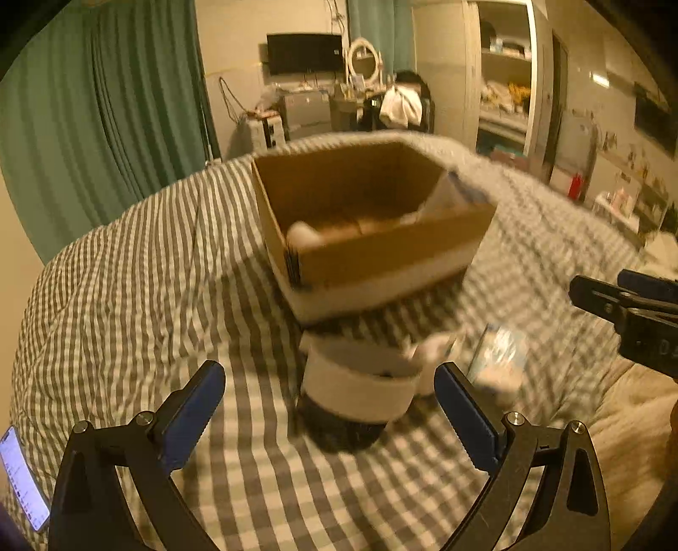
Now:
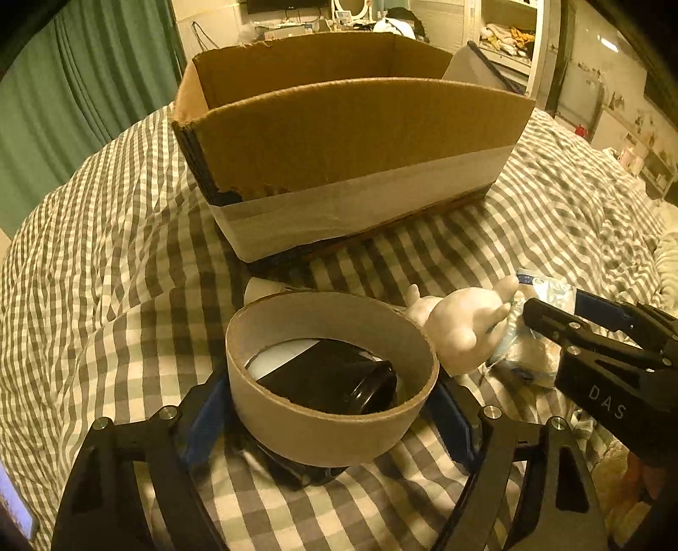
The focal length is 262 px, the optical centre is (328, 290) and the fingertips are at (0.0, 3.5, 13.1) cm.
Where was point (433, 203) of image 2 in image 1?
[424, 285]
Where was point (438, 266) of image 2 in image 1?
[424, 328]
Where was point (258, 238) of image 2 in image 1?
[315, 311]
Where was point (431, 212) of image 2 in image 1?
[423, 289]
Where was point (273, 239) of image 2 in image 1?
[323, 311]
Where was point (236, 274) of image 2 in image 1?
[291, 328]
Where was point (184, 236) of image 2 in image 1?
[254, 303]
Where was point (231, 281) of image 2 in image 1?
[289, 333]
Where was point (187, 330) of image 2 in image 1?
[263, 361]
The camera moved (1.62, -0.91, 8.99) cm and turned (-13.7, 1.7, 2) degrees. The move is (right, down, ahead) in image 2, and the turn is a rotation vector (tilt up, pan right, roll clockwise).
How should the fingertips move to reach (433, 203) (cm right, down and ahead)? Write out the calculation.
In image 1: (424, 285)
Lens distortion: too large to triangulate
Depth by eye: about 16.0 cm
Right of the camera: about 7.1 cm
Down from the camera: about -5.8 cm
Offset = (right, down, depth) - fingertips = (7.1, -5.8, 16.0) - (0.0, 3.5, 13.1) = (7.1, -9.3, 2.9) cm
Between the fingers? no
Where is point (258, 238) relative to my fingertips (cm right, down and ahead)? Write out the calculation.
In image 1: (315, 311)
Lens distortion: small
Corrected for the turn = (315, 311) rotated by (13.7, -1.7, -2) degrees = (307, 249)
Shift in x = 307 - 258 = 49 px
Pixels from centre = 307 - 328 = -21 px
Depth = (focal length * move right - pixels from centre * move ahead) / shift = (262 * 1.62 - (-21) * 8.99) / 49 = (424.44 - (-188.79)) / 49 = 613.23 / 49 = 12.5 cm
Right of the camera: about -3.5 cm
Down from the camera: about -2.5 cm
Offset = (right, down, depth) - fingertips = (-3.5, -2.5, 12.5) - (0.0, 3.5, 13.1) = (-3.5, -6.0, -0.6) cm
Between the fingers? no
